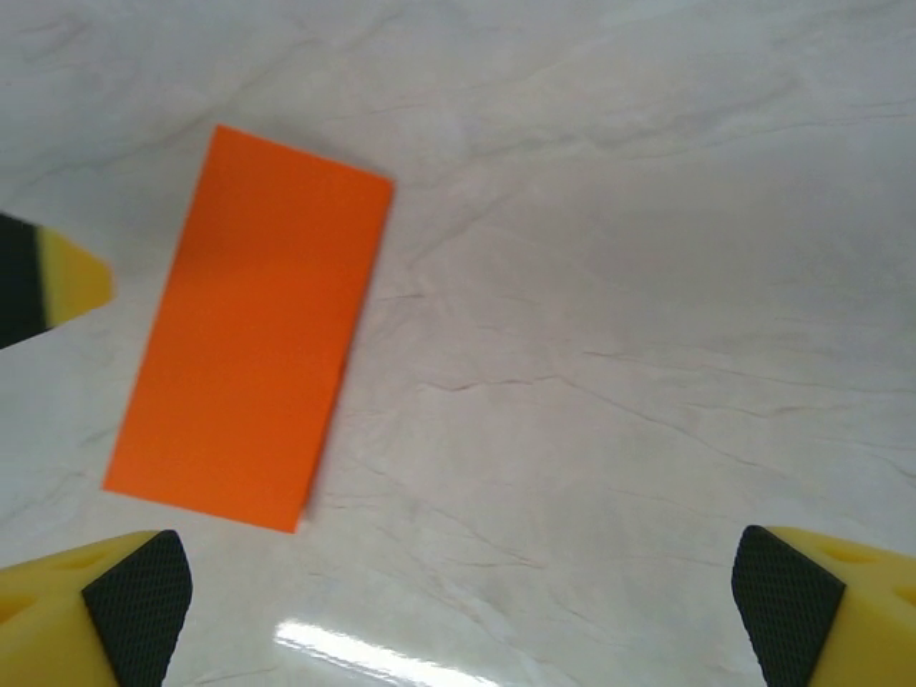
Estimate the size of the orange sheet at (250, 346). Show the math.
True size ≈ 19.0 cm
Edges: (199, 510), (310, 155)
Size in pixels = sqrt((310 - 199)^2 + (510 - 155)^2) = 372 px
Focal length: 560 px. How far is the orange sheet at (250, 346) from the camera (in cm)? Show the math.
Distance = focal length * true size / size in pixels = 560 * 19.0 / 372 = 28.6 cm
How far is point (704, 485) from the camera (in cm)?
23.5
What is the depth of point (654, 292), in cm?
25.6
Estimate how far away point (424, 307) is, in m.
0.290
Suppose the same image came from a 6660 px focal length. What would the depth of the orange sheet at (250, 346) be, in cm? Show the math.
Distance = focal length * true size / size in pixels = 6660 * 19.0 / 372 = 340.2 cm
